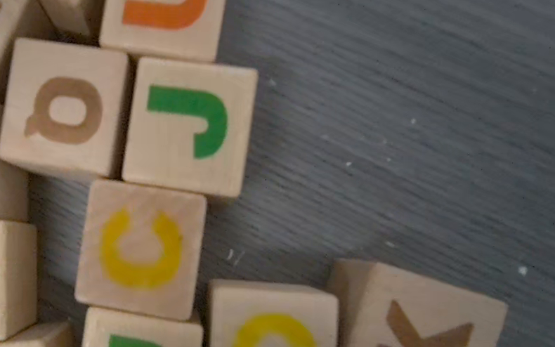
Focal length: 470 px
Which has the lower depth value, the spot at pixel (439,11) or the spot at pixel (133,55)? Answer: The spot at pixel (133,55)
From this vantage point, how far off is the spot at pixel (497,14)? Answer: 16.0 centimetres
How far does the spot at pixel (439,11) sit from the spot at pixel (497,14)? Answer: 1.5 centimetres
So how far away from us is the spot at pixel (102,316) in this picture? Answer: 10.4 centimetres
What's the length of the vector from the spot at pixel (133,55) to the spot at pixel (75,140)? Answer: 2.4 centimetres
